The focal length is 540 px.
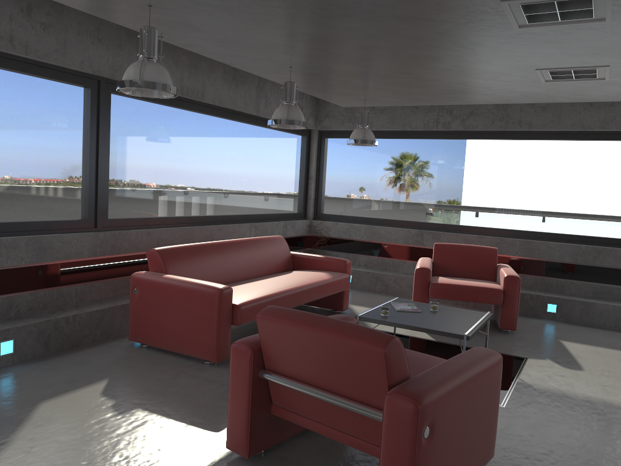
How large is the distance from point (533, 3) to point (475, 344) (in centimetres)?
354

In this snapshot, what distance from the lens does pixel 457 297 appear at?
610cm

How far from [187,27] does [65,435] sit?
9.38 feet

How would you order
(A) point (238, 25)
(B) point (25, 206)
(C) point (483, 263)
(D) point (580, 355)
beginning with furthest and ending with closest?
1. (C) point (483, 263)
2. (D) point (580, 355)
3. (B) point (25, 206)
4. (A) point (238, 25)

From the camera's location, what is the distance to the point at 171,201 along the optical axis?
20.6ft

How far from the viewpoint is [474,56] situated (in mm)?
4302

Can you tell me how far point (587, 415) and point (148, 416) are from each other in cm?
308

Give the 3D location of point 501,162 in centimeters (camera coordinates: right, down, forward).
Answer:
(272, -100, 766)

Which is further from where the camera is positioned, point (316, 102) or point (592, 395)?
point (316, 102)

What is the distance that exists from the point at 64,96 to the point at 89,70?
1.07 ft

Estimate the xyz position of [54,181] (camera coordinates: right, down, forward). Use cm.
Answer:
(-234, -47, 492)

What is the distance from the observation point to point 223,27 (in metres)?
3.89

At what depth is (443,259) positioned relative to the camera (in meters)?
6.94

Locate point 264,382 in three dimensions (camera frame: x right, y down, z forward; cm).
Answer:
(-25, 82, 295)

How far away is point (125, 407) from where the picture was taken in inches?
141

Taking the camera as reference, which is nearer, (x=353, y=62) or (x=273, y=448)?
(x=273, y=448)

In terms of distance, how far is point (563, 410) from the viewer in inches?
155

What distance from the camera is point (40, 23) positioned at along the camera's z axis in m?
4.51

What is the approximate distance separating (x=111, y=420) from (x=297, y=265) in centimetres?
367

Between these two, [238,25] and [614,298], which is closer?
[238,25]

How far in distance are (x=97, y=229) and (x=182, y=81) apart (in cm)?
193

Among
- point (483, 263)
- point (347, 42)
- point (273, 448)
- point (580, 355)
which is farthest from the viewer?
point (483, 263)

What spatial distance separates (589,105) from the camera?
22.7 feet
